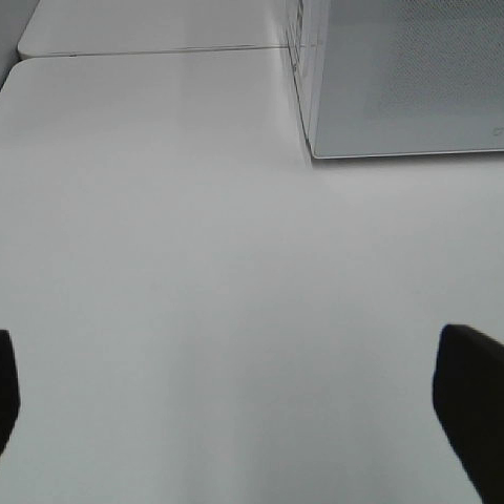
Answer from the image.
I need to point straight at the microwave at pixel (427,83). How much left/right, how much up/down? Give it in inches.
Shift it 6.9 inches right and 1.2 inches up.
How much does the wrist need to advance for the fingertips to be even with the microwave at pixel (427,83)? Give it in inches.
13.8 inches in the pointing direction.
